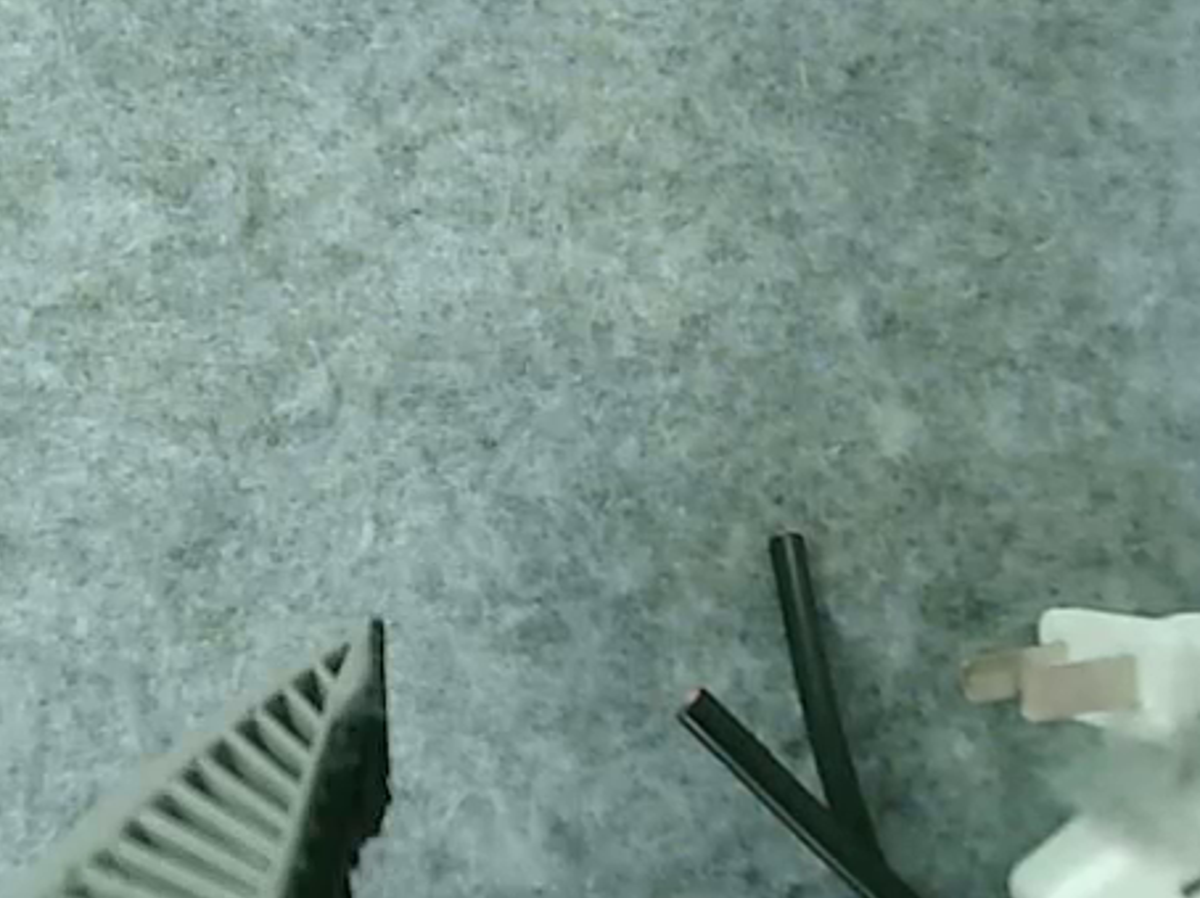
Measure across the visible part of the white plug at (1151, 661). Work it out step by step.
Real span ≈ 1.4 cm
Opposite edges: (1151, 618), (1153, 742)
Span in the image = sqrt((1153 - 1151)^2 + (742 - 618)^2) = 124 px
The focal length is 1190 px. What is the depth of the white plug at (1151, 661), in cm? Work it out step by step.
Distance from the camera = focal length * real span / span in the image = 1190 * 1.4 / 124 = 13.4 cm
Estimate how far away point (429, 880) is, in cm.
15.8
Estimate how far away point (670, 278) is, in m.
0.168
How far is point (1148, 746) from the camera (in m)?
0.139
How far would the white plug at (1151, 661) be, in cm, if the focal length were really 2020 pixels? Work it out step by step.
Distance from the camera = focal length * real span / span in the image = 2020 * 1.4 / 124 = 22.8 cm
